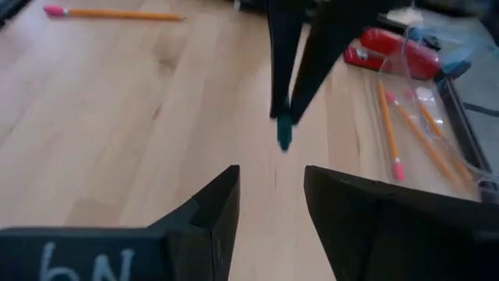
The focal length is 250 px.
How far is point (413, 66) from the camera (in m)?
0.47
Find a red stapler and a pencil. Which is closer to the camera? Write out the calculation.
Red stapler: at (382, 43), depth ~ 43.8 cm
Pencil: at (440, 164), depth ~ 39.0 cm
Depths: 39.0 < 43.8
Closer: pencil
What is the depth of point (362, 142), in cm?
37.8
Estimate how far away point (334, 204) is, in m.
0.08
